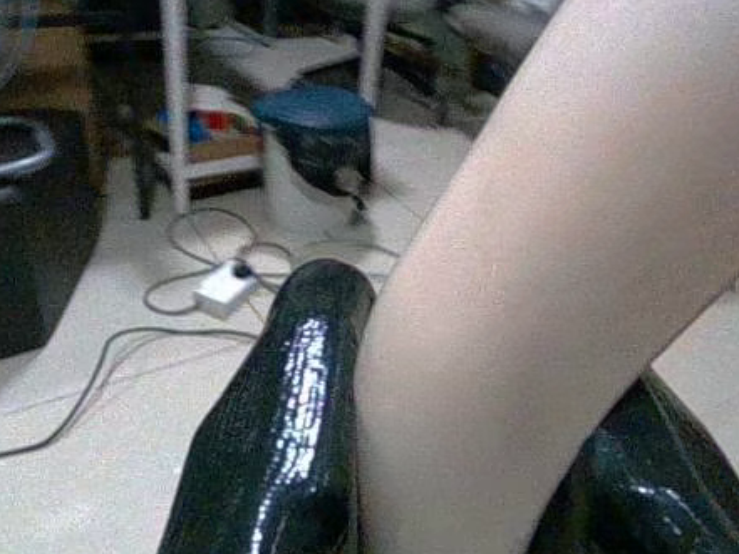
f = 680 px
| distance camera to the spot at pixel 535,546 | 6.8 centimetres |
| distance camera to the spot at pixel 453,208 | 6.3 centimetres |
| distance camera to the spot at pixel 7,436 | 97.3 centimetres |
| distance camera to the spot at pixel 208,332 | 118.8 centimetres |
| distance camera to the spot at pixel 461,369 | 6.1 centimetres |
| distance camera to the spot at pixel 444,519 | 6.7 centimetres |
